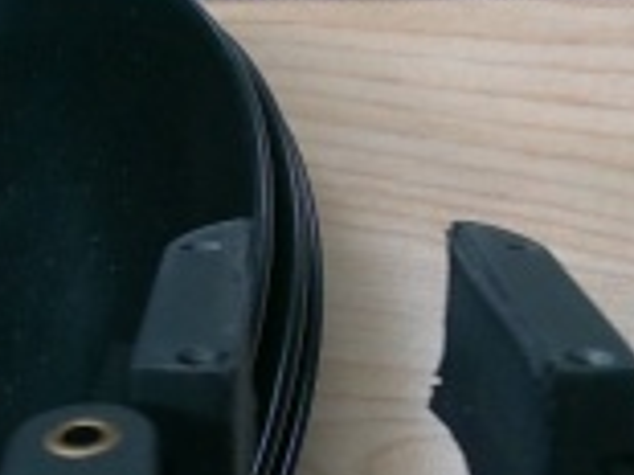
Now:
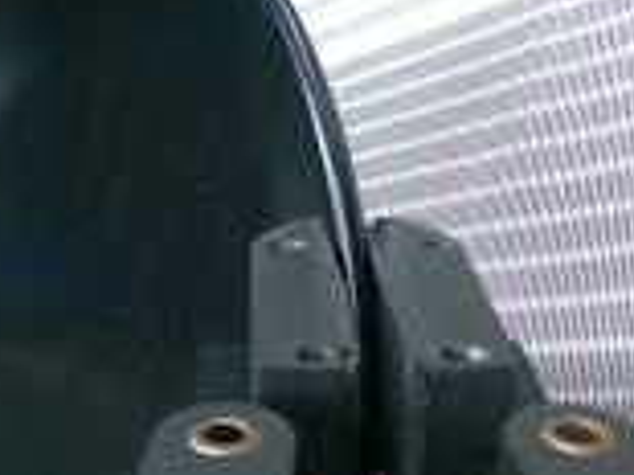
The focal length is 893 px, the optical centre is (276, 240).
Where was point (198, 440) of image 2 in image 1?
on the gripper
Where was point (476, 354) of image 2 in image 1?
on the gripper
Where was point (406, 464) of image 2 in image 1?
on the gripper
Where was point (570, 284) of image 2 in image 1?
out of view
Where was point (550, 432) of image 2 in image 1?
on the gripper
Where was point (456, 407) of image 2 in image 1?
on the gripper
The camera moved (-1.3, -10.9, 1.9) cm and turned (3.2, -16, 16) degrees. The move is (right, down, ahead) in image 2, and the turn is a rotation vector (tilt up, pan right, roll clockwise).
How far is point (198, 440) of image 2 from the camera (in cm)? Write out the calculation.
Same point in image 1: it moves with the camera, so can't triangulate
Depth by eye ≈ 7.1 cm
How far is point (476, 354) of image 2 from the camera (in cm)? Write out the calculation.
Same point in image 1: it moves with the camera, so can't triangulate
Depth by eye ≈ 7.7 cm
